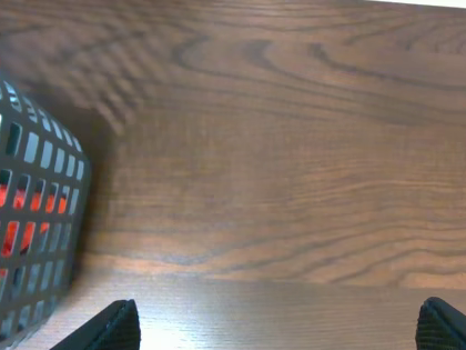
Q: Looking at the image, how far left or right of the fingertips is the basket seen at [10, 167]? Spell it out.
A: Eight inches left
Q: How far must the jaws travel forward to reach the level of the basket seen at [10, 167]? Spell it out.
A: Seven inches
